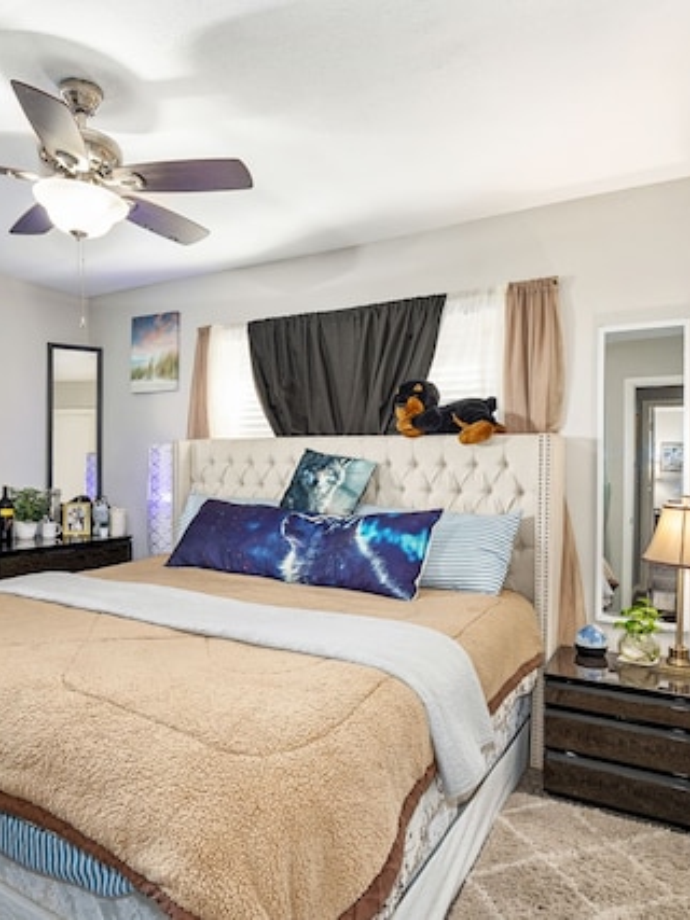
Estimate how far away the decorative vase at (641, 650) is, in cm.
264.5
